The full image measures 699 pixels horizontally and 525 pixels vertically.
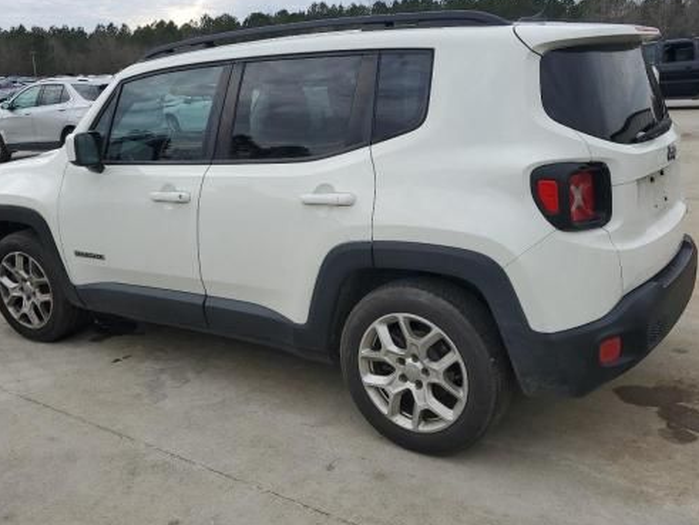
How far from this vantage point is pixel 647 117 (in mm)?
3125

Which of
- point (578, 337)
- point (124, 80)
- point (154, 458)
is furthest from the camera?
point (124, 80)

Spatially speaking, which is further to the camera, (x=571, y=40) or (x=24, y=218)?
(x=24, y=218)

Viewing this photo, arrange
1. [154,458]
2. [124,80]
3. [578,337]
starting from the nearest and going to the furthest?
[578,337] < [154,458] < [124,80]

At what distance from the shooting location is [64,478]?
3.00m

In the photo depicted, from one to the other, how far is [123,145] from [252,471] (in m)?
1.96

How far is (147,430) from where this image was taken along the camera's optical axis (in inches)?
134

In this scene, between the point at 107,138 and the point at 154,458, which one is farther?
the point at 107,138

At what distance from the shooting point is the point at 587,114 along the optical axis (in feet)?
8.99

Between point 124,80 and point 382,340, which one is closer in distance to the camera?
point 382,340

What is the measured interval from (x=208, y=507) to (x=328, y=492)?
477 millimetres

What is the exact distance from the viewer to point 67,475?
3.02 m

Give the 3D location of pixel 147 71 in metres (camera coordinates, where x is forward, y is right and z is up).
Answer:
(3.85, -1.11, 1.05)

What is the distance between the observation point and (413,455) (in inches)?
122

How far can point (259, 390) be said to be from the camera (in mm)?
3803

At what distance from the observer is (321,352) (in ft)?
10.9

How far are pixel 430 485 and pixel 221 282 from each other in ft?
4.59

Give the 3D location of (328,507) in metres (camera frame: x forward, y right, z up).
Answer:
(2.77, -0.08, -0.95)

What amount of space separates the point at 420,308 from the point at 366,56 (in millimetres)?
1124

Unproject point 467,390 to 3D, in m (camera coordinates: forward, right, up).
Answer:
(2.86, 0.47, -0.51)

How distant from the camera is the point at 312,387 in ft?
12.6

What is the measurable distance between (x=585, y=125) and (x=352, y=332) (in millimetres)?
1266

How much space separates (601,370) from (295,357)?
1.99 meters
